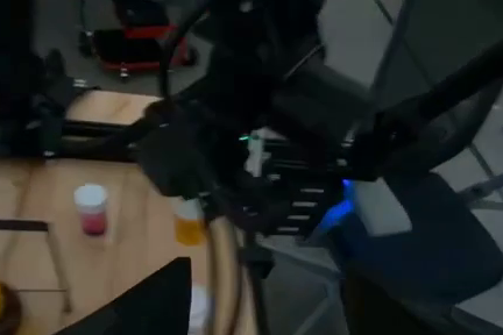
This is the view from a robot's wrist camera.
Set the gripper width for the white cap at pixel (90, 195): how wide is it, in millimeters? 39 millimeters
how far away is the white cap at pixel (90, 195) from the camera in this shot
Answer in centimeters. 49.2 centimeters
